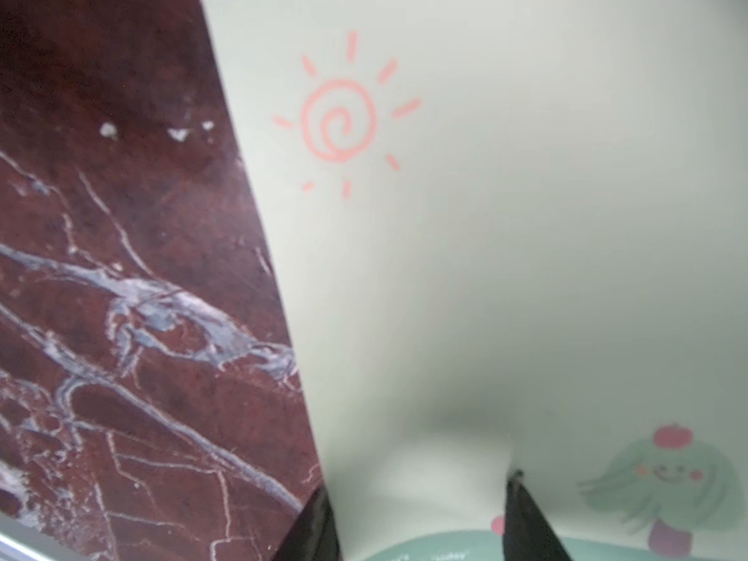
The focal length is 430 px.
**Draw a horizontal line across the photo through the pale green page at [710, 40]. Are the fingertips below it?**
Yep.

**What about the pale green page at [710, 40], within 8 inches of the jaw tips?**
Yep.

